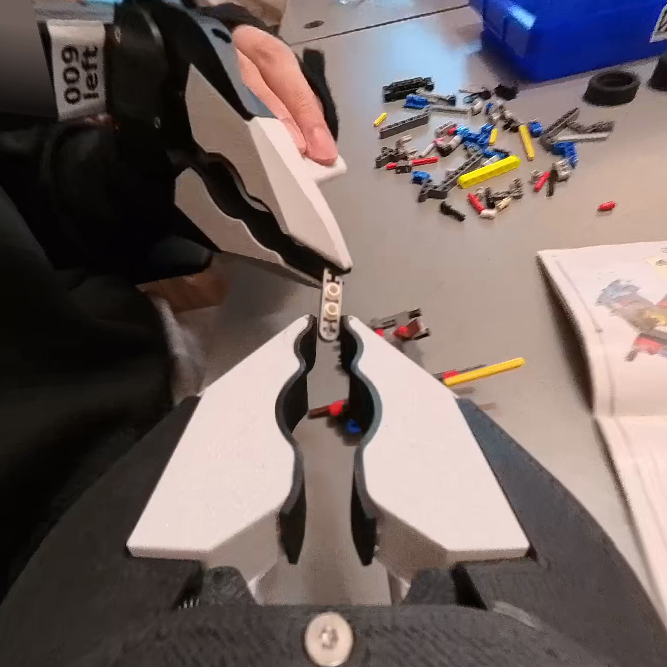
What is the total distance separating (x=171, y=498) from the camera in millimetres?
69

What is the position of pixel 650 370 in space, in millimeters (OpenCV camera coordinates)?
(160, 20, 209)

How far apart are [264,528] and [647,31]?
1.898 ft

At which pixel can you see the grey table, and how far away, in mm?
(447, 270), 300 mm

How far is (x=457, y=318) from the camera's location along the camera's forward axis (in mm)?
270

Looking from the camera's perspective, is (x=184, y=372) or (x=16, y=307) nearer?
(x=16, y=307)

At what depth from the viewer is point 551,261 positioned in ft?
0.916

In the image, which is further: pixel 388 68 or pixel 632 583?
pixel 388 68

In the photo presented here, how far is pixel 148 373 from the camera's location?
285mm

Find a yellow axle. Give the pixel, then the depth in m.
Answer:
[484,369], 0.208 m

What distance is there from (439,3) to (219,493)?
82.9 cm

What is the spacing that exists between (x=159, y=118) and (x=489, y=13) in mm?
481

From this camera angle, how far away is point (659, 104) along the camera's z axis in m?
0.386

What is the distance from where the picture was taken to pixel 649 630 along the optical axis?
0.173 ft

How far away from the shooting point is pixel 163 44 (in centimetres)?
17.5

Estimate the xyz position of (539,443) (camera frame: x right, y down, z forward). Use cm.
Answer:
(10.6, 5.8, 20.9)

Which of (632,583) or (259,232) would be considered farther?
(259,232)

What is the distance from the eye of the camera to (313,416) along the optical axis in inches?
9.43

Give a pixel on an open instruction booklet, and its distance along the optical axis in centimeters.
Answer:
[657,343], 21.4 centimeters

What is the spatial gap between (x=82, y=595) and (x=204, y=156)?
7.10 inches

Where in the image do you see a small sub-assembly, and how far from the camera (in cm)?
[399,325], 24.8 cm
